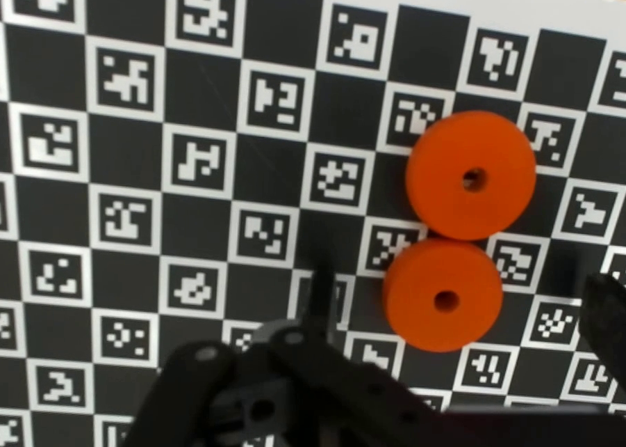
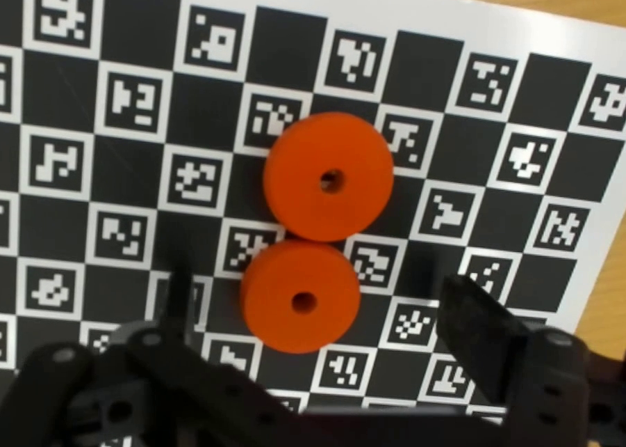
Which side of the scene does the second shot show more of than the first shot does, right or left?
Right.
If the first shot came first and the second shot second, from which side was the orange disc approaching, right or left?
Right.
